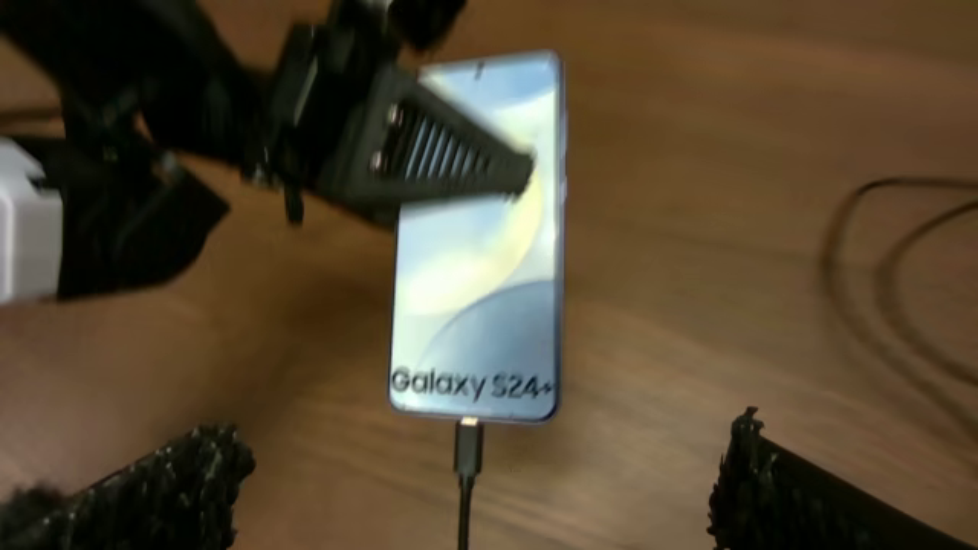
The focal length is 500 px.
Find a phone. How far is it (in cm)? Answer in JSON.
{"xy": [477, 336], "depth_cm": 19.0}
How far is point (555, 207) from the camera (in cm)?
19.0
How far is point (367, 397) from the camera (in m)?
0.434
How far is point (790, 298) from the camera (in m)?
0.403
